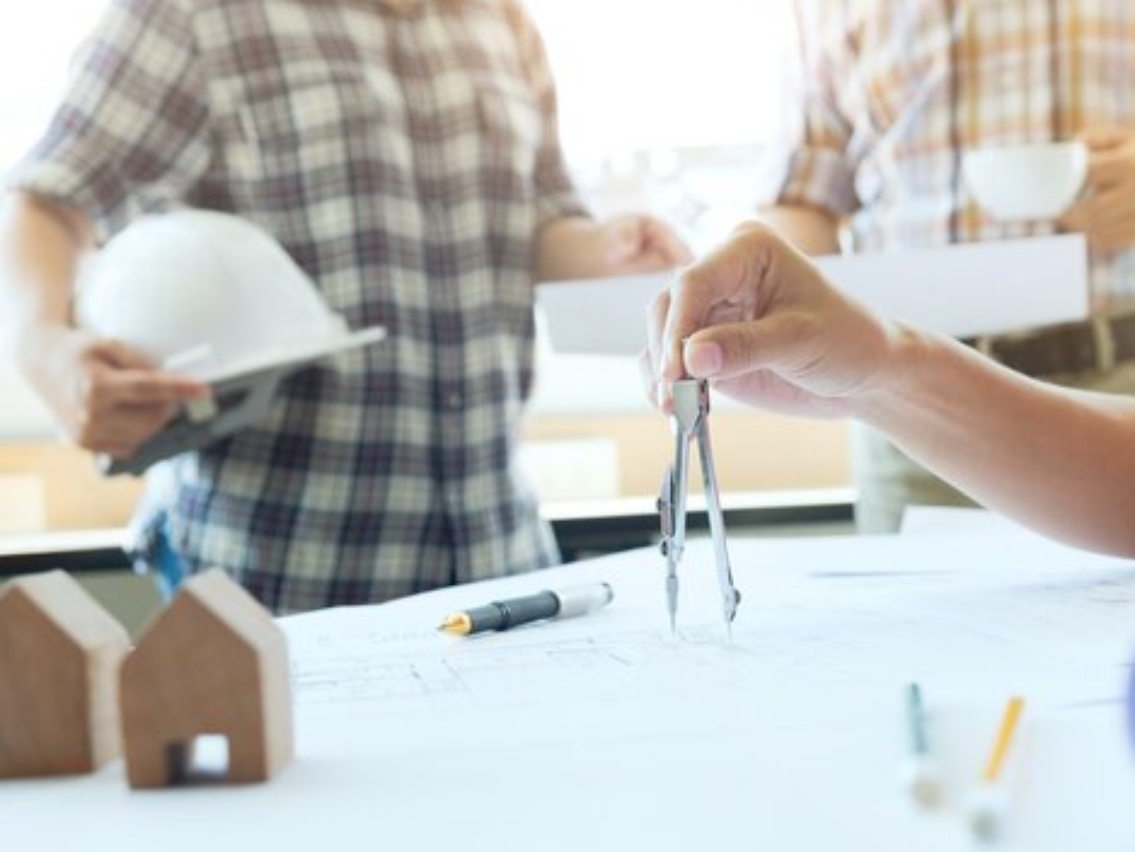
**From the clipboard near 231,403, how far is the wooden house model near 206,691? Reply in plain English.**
~2.8 feet

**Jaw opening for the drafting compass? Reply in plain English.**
I'd say 0.1 feet.

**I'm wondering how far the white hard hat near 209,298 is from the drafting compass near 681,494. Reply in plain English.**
I get 2.2 feet.

